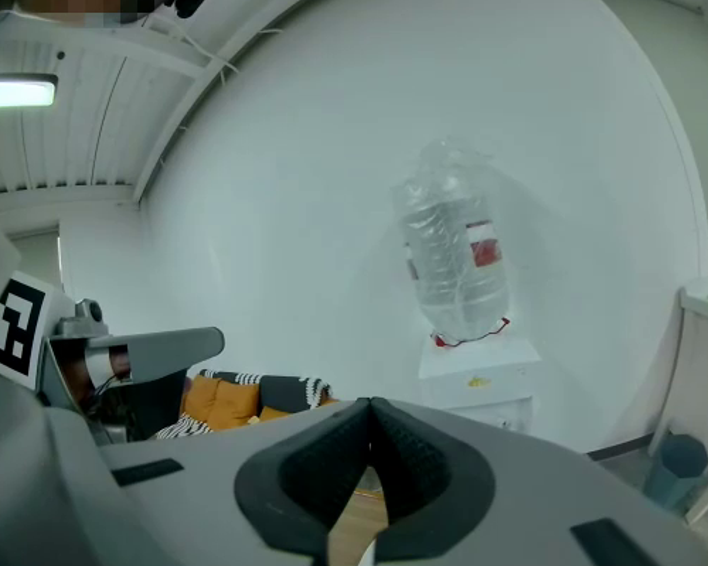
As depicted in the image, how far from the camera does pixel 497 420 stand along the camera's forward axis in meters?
0.422

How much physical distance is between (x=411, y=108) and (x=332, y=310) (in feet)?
2.874

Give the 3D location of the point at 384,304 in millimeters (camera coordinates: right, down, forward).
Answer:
(119, 86, 825)

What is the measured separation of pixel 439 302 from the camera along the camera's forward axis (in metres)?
0.492

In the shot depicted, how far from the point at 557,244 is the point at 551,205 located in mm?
122

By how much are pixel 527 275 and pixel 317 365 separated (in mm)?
993

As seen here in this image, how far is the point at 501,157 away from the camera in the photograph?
549 mm

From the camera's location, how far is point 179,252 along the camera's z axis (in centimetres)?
160.6

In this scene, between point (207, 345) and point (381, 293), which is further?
point (381, 293)

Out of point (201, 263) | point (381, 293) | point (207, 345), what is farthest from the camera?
point (201, 263)

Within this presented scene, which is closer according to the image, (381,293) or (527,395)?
(527,395)

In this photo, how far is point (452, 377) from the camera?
446mm

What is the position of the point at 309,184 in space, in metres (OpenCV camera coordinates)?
(-0.200, -0.437, 0.905)

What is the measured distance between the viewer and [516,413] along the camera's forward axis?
1.304 ft

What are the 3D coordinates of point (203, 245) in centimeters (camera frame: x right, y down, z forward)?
(-109.5, -28.2, 139.1)

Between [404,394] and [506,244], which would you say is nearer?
[506,244]

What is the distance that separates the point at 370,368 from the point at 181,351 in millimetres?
862

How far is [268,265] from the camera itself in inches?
42.99

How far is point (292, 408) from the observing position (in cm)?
103.8

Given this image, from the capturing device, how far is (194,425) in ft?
3.987

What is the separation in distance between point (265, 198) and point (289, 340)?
0.751 metres

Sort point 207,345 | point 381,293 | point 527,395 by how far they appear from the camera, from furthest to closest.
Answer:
point 381,293
point 527,395
point 207,345

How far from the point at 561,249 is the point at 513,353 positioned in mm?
396
